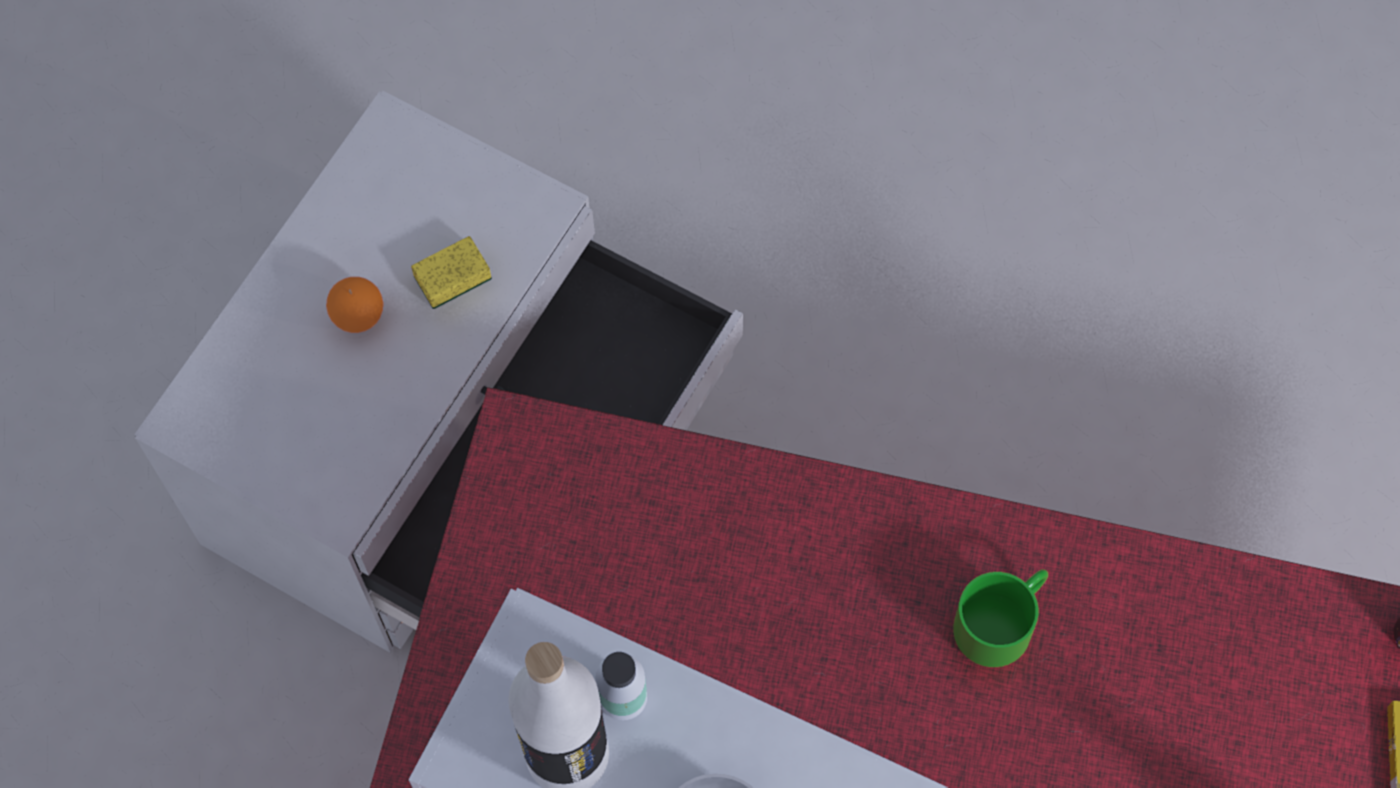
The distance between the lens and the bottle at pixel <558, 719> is 2.03 metres.
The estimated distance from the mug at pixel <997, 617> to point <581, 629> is 0.66 metres.
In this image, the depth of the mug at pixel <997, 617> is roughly 2.77 metres.
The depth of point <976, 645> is 2.70 metres.
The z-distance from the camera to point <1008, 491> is 3.47 metres.
